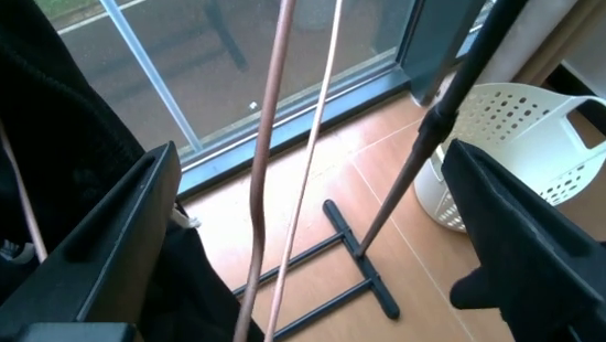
Operator: Tell me how far into the scene pixel (326, 338) sits, measured from the camera. Answer in a sentence.
Robot: From where the picture was taken, pixel (326, 338) is about 1021 mm away.
Operator: what depth is pixel (288, 96) at
Answer in a sentence.
Robot: Pixel (288, 96) sits 1256 mm from the camera.
Operator: From where this photo was taken, how far away is pixel (324, 314)? Answer in a sentence.
Robot: The distance between the lens and pixel (324, 314) is 1045 mm.
Operator: Next: depth of pixel (364, 85) minus depth of pixel (315, 275). Answer in a sentence.
Robot: Depth-wise, pixel (364, 85) exceeds pixel (315, 275) by 228 mm.
Operator: In this picture, how far from the camera is pixel (430, 143)? Answer in a sentence.
Robot: From where the picture was taken, pixel (430, 143) is about 409 mm away.
Operator: What's the distance between pixel (364, 85) and pixel (326, 338)? Answer in a sentence.
Robot: Pixel (364, 85) and pixel (326, 338) are 857 mm apart.
Operator: How far apart, point to point, are pixel (294, 279) and pixel (324, 314)? Answer in a sentence.
Robot: Going straight from pixel (294, 279) to pixel (324, 314) covers 132 mm.
Operator: How far back from the lens is pixel (294, 279)? Answer in a sentence.
Robot: From the viewpoint of this photo, pixel (294, 279) is 1092 mm away.
